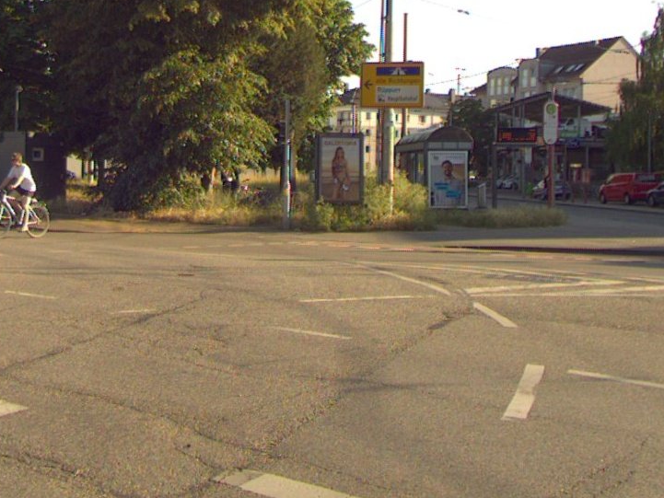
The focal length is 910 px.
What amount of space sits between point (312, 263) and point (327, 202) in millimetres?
15403

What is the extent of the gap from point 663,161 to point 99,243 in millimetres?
65094

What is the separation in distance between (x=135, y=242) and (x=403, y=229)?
9.30 m

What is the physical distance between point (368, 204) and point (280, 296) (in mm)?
16461

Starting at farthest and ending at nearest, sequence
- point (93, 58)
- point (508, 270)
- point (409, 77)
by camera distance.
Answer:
point (93, 58)
point (409, 77)
point (508, 270)

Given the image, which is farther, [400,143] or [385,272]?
[400,143]

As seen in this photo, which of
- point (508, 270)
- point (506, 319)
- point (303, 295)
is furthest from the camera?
point (508, 270)

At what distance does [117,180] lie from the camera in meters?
28.1

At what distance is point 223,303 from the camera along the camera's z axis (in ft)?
28.3

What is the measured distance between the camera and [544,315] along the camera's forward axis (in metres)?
8.87

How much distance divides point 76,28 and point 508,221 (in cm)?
1411

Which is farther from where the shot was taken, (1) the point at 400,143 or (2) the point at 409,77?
(1) the point at 400,143

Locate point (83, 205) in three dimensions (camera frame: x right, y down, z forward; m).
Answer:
(-7.94, -1.25, 28.18)

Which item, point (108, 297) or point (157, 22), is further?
point (157, 22)

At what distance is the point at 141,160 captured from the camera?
27641 millimetres

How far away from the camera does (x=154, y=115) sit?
28066mm

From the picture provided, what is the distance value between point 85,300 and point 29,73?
132 feet

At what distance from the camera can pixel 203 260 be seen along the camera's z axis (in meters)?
12.6

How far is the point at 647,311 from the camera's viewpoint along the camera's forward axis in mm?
9394

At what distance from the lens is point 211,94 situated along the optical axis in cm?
2805

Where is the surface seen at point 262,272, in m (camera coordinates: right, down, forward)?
(-0.88, 0.29, 11.16)

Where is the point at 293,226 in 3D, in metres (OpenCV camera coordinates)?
(-1.08, -0.56, 24.19)

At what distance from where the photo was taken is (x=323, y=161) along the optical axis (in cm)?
2583
